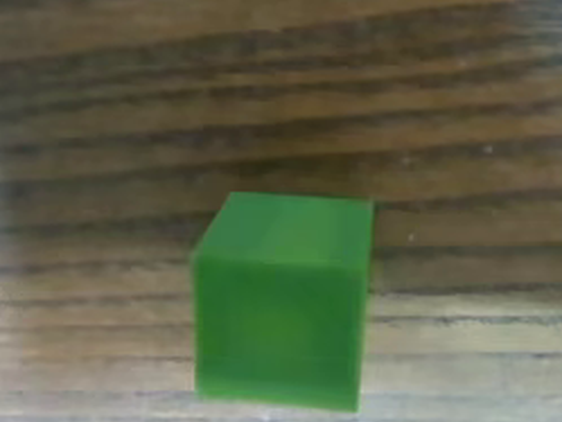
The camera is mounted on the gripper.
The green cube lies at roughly 10.8 centimeters from the camera.
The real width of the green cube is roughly 2.5 centimeters.
